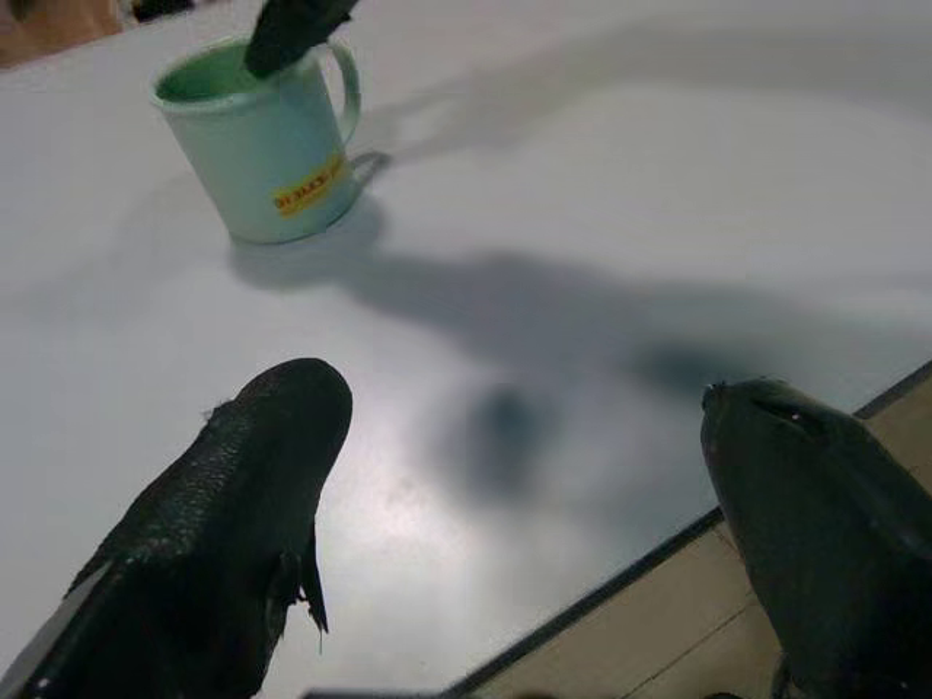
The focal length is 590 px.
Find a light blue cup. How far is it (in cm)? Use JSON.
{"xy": [264, 141], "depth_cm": 26.2}
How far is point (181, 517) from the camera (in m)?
0.060
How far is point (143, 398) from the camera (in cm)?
24.7
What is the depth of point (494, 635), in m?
0.171
